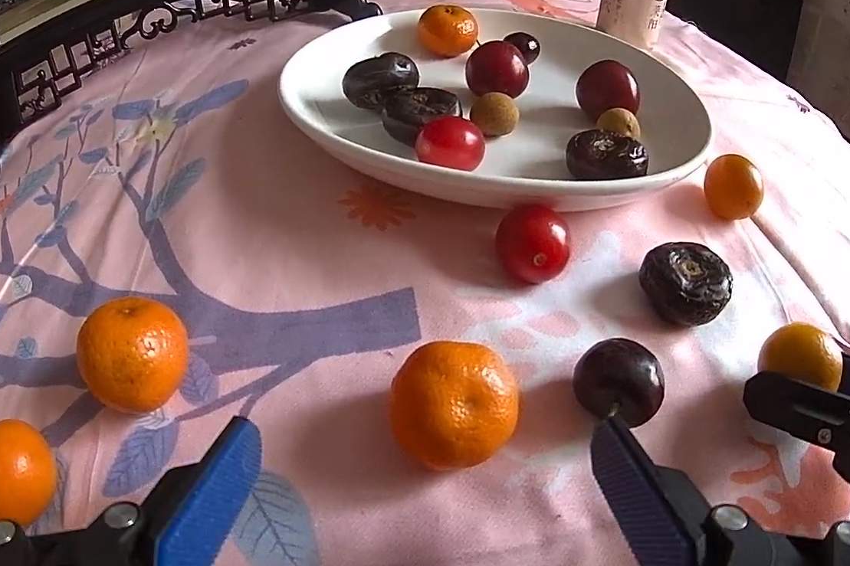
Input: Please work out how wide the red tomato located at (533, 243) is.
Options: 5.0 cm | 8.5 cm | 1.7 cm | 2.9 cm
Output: 2.9 cm
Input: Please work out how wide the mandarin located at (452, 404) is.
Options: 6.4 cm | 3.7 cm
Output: 3.7 cm
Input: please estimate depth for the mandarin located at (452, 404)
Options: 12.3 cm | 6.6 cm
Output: 12.3 cm
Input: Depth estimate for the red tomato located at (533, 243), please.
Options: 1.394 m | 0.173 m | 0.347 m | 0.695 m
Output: 0.173 m
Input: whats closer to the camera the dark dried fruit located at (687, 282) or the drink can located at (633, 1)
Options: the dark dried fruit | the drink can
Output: the dark dried fruit
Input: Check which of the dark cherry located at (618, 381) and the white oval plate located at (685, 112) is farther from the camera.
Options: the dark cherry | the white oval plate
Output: the white oval plate
